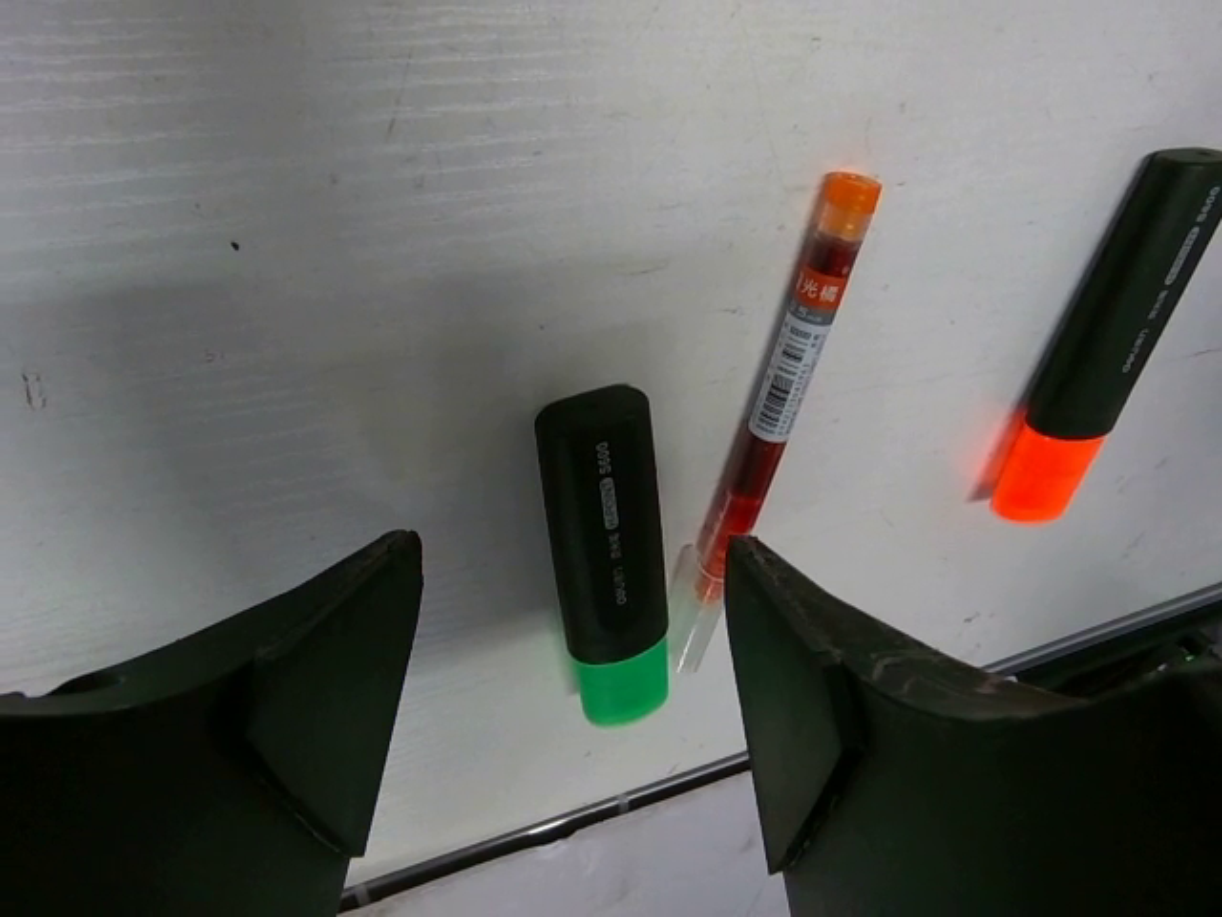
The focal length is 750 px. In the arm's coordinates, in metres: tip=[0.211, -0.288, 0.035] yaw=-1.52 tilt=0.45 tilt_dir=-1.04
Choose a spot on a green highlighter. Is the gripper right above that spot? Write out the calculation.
Green highlighter: pixel (596, 434)
Where the gripper would land: (546, 507)
Error right in the picture ≈ 0.010 m
Error up in the picture ≈ 0.018 m
Picture right, in the arm's axes = (cos(yaw), sin(yaw)) = (cos(-1.52), sin(-1.52)) = (0.051, -0.999)
Picture up, in the arm's axes = (-sin(yaw), cos(yaw)) = (0.999, 0.051)
Move = error right * picture right + error up * picture up = 0.010 * (0.051, -0.999) + 0.018 * (0.999, 0.051) = (0.018, -0.009) m
New position = tip + move = (0.211, -0.288) + (0.018, -0.009) = (0.229, -0.297) m
Distance to move = sqrt(0.018^2 + (-0.009)^2) = 0.02012 m
Lined up (within 0.02 m)? 0.02012 >= 0.02, so no
